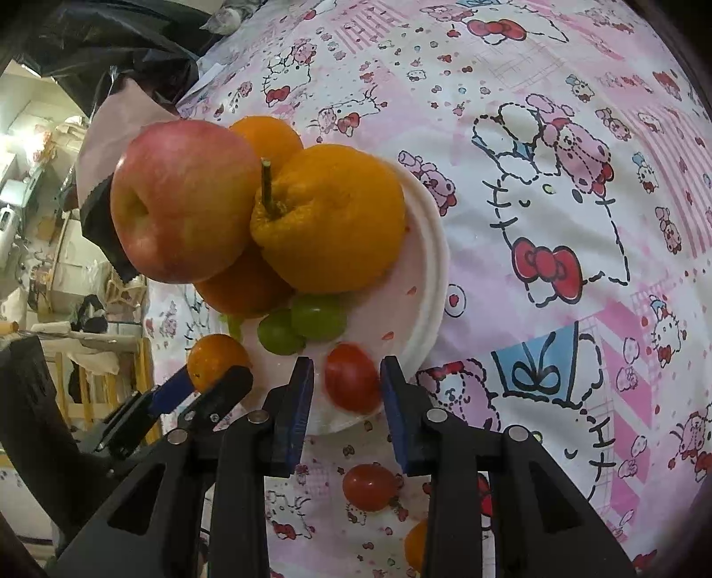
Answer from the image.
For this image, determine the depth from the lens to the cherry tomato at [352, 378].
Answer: Around 12.9cm.
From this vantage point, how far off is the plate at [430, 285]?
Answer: The camera is 13.5cm from the plate at [430, 285].
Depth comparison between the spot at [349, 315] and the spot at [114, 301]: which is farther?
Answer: Looks like the spot at [114, 301].
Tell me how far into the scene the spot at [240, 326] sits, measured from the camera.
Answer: Approximately 22.2cm.
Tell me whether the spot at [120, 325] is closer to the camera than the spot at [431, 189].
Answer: No
